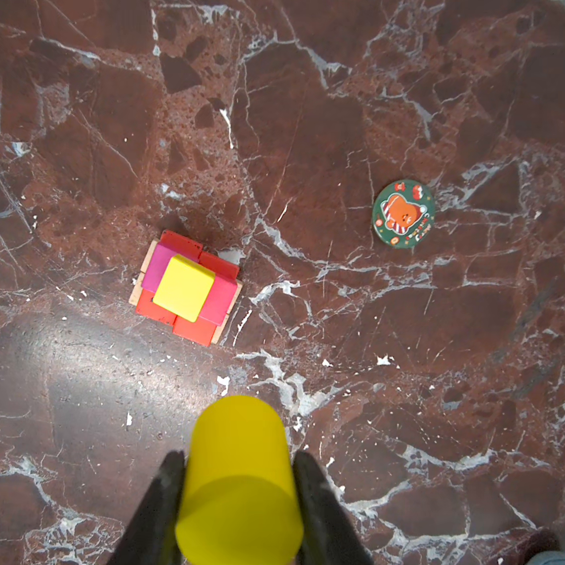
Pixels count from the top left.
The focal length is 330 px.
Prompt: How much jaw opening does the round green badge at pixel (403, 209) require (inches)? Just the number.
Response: 1.9

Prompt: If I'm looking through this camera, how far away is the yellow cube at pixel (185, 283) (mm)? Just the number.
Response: 205

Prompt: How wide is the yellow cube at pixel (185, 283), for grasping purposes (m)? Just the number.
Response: 0.029

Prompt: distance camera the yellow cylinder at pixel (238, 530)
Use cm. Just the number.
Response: 7.6

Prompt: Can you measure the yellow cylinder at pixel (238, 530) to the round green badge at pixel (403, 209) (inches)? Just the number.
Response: 9.7

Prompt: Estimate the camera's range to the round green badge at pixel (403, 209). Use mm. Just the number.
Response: 260

